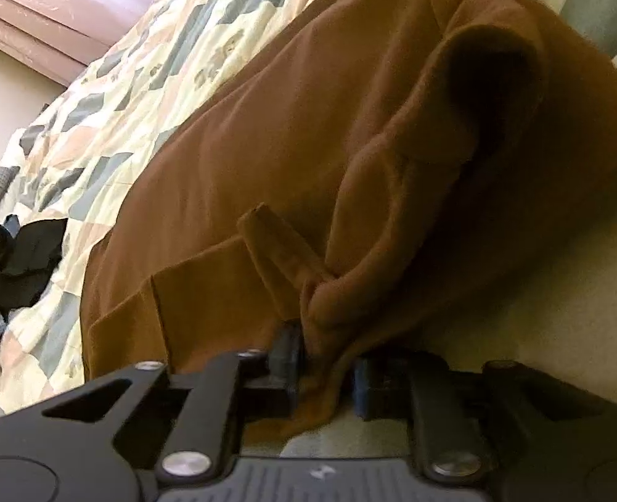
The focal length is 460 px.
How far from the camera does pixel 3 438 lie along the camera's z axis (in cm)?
6.1

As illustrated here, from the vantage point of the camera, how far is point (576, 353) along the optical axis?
9.8cm

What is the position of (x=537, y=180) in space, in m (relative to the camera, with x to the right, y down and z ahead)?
(0.055, -0.017, 0.100)

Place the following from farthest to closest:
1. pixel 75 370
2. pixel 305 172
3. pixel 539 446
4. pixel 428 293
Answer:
1. pixel 75 370
2. pixel 305 172
3. pixel 428 293
4. pixel 539 446

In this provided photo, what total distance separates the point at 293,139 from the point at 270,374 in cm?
10.8

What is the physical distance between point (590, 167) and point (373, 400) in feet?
0.245

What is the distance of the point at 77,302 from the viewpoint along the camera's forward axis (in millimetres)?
501

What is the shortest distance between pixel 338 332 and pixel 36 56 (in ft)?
7.545

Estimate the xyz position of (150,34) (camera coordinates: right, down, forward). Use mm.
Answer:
(-362, -482, 913)

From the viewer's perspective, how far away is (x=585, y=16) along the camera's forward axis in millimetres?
123

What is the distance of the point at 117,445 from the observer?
67 millimetres

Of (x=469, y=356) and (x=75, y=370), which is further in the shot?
(x=75, y=370)

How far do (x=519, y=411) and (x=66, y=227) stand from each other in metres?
0.796

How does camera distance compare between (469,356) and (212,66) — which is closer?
(469,356)

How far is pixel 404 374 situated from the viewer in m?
0.100

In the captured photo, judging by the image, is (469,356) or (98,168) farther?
(98,168)

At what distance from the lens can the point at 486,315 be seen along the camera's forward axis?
119 mm

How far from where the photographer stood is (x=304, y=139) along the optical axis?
178mm

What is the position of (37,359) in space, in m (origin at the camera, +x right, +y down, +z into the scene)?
(-0.389, 0.161, 0.565)

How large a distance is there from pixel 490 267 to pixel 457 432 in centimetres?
4.9

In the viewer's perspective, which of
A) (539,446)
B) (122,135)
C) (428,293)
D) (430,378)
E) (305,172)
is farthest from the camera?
(122,135)

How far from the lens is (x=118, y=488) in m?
0.055
